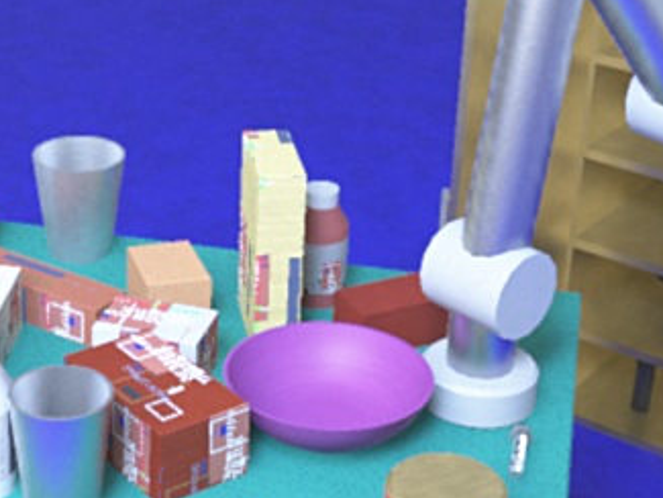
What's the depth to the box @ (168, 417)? 1.15 m.
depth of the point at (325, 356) 1.32 m.
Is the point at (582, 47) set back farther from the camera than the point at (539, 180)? Yes.
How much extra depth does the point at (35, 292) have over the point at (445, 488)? 0.23 m.
